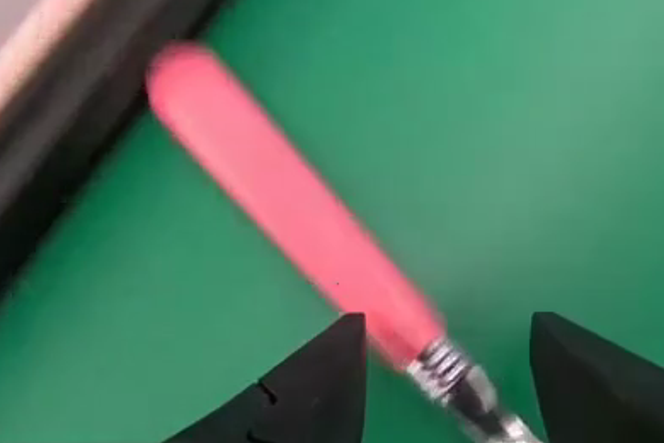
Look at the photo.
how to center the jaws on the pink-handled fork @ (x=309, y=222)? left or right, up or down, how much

That's 0.029 meters left and 0.019 meters up.

